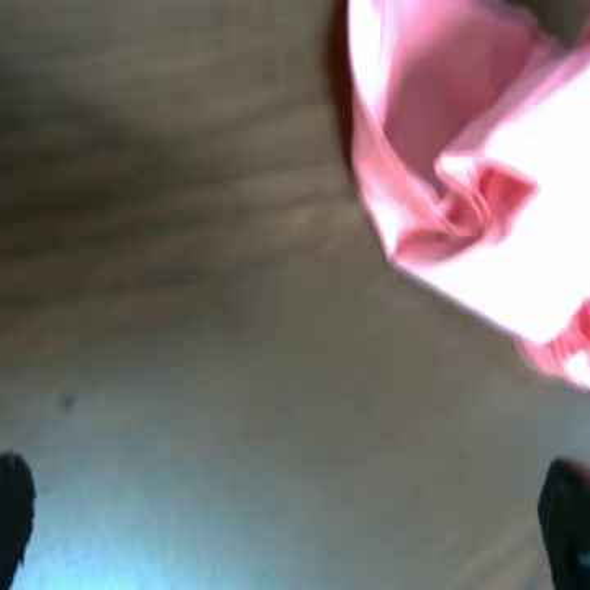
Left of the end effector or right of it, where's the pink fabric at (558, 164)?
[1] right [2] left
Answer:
1
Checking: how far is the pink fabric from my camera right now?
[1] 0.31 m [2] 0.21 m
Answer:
2
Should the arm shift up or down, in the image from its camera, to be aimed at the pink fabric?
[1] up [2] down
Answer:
1
